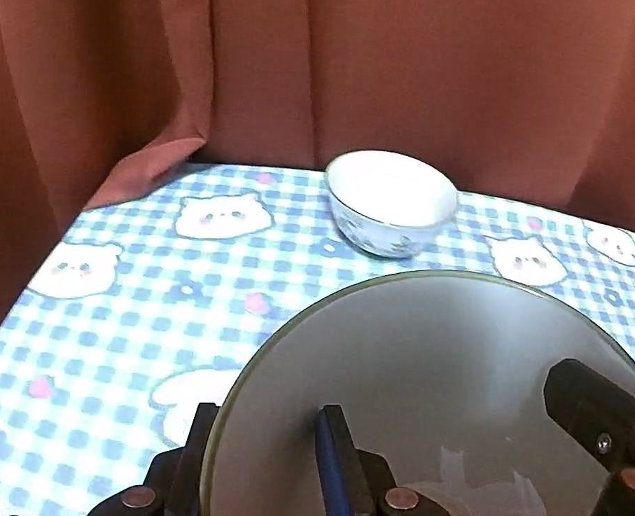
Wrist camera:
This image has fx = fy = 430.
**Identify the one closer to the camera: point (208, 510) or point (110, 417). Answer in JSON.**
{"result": "point (208, 510)"}

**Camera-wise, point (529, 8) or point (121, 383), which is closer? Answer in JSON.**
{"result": "point (121, 383)"}

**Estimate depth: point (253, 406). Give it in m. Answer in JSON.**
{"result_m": 0.098}

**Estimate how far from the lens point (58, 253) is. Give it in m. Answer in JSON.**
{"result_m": 0.389}

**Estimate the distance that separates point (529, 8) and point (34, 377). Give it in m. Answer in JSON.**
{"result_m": 0.576}

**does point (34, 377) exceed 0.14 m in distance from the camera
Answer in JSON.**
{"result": true}

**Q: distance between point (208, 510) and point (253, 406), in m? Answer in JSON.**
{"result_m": 0.028}

